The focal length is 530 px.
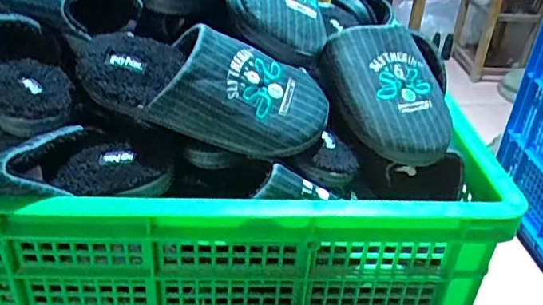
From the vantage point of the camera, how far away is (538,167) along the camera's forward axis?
49.96 inches

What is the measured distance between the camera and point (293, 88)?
0.53 meters

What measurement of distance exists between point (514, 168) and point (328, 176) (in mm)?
1018

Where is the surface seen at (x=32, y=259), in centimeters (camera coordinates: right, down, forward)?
(-24.0, 10.7, 53.1)

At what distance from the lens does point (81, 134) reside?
523 mm

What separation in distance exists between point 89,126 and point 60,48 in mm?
116

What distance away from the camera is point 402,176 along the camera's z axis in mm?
646

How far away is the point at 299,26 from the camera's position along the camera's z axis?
1.786 ft

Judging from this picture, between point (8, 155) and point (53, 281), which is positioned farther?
point (53, 281)

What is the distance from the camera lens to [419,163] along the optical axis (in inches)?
22.38

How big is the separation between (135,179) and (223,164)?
98mm

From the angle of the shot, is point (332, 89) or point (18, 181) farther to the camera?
point (332, 89)

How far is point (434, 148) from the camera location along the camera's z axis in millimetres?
556

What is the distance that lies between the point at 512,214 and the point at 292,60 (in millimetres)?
265

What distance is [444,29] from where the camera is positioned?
226.3 centimetres

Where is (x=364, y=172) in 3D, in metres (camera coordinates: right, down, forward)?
(0.111, 0.023, 0.630)

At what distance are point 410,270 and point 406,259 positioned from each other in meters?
0.02

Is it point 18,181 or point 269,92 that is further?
point 269,92

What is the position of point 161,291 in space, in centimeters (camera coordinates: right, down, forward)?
(-11.7, 14.9, 56.5)

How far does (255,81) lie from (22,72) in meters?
0.25

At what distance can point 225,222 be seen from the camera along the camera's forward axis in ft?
1.65
